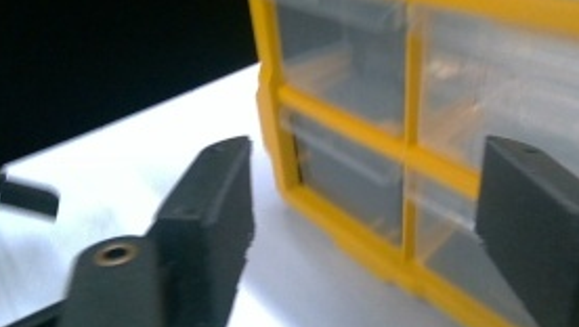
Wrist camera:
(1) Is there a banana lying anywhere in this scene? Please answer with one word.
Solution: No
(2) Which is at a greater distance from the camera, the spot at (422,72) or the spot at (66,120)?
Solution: the spot at (66,120)
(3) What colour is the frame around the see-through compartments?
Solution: Yellow-orange
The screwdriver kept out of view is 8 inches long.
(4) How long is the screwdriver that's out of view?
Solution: The screwdriver is 8 inches long.
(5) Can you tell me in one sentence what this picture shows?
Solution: A blurry close-up shows dark gripper fingers in front of a yellow-framed unit with see-through compartments, standing on a pale surface.
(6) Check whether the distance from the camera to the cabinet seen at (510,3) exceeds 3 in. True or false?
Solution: true
